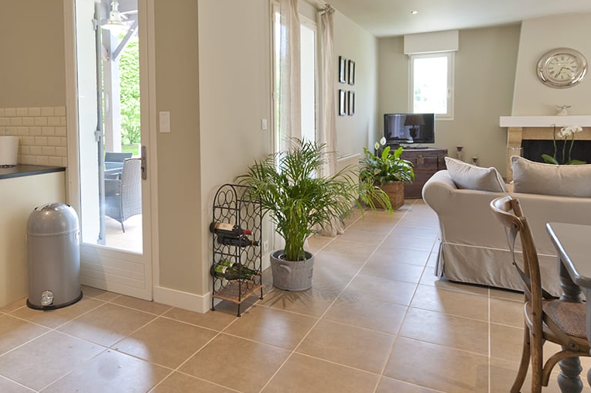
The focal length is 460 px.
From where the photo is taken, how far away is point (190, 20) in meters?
2.71

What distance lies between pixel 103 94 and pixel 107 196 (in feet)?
3.04

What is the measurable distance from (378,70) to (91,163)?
614 cm

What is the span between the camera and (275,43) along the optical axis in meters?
3.77

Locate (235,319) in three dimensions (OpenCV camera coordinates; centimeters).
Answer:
(-41, 76, 301)

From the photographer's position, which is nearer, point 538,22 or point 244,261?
point 244,261

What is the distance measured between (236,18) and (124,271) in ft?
6.56

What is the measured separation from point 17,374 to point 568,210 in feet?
11.6

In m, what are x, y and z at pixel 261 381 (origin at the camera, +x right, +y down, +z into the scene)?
(-0.20, 0.87, 2.37)

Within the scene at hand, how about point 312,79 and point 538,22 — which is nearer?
point 312,79

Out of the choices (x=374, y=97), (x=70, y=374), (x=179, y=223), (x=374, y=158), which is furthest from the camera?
(x=374, y=97)

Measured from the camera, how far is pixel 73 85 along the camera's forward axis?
3074 mm

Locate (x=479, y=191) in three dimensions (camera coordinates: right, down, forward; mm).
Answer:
(1324, -79, 3718)

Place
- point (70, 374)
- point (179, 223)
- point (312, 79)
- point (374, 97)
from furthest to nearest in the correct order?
point (374, 97) → point (312, 79) → point (179, 223) → point (70, 374)

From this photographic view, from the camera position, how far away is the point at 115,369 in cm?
235

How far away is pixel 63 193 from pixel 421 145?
5.86m

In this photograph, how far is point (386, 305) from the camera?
335cm

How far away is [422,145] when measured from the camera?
7736mm

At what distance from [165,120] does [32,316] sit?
1.53 m

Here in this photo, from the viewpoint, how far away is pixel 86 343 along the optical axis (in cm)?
257

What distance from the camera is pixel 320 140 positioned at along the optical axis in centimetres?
498

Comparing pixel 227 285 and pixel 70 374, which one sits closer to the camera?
pixel 70 374

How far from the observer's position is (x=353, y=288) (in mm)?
3630
